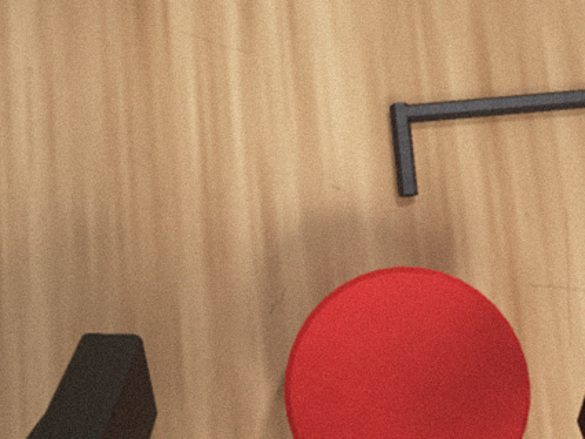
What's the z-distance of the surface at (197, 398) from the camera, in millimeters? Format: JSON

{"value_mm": 162}

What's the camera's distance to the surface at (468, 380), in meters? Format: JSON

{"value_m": 0.128}

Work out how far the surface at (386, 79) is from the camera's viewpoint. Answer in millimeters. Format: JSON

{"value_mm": 171}

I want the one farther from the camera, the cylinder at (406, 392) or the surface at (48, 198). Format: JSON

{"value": "surface at (48, 198)"}

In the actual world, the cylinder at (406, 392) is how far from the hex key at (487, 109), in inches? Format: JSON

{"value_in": 3.0}

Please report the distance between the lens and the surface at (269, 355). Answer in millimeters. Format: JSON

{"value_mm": 162}

